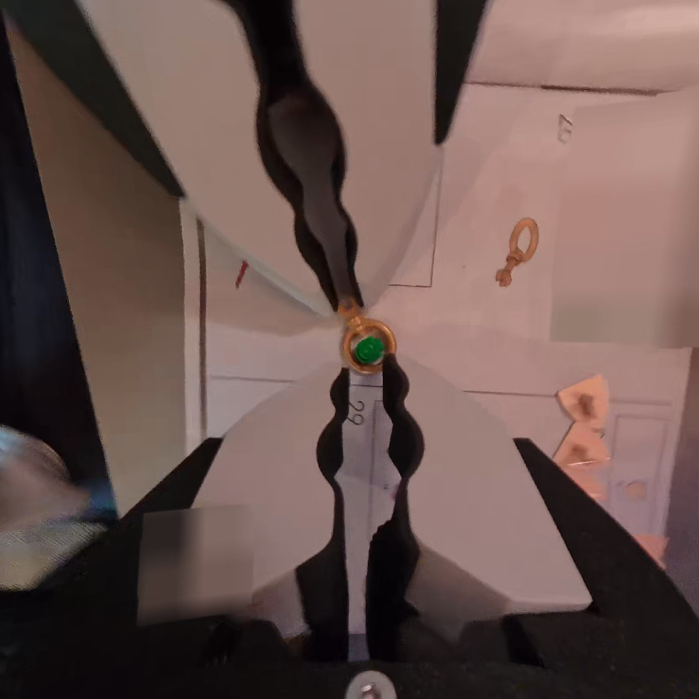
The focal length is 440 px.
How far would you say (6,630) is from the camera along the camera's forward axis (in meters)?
0.220

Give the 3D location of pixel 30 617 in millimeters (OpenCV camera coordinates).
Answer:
(-165, 140, 221)

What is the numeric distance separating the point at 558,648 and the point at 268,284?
13.4 centimetres

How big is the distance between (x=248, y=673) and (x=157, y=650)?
15 mm

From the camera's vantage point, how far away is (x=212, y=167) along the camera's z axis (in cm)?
11.0

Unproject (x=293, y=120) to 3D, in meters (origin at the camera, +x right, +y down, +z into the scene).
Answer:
(-0.017, -0.073, 0.154)

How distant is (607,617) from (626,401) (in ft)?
0.364

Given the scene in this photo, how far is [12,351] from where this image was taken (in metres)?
0.266

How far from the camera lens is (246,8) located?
94 mm

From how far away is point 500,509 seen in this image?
7.3 cm

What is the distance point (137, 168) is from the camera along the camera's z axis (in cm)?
16.0

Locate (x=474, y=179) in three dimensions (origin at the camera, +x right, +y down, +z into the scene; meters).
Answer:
(0.042, -0.054, 0.149)

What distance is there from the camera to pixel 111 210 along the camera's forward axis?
0.530 feet

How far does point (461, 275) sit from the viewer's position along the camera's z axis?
15.0 cm

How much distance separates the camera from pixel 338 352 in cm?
15.6
